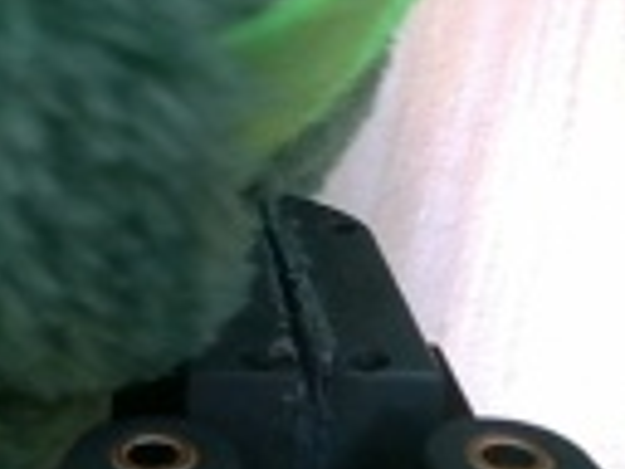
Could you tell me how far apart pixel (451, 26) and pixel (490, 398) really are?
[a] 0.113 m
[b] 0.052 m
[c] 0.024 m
b
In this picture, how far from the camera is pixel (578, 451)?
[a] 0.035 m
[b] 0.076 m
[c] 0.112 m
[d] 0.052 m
b
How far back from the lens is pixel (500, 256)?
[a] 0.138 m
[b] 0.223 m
a
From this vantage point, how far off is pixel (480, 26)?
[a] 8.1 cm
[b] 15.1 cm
b
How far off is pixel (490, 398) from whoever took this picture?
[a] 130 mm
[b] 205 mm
a
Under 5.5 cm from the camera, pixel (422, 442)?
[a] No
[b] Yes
a
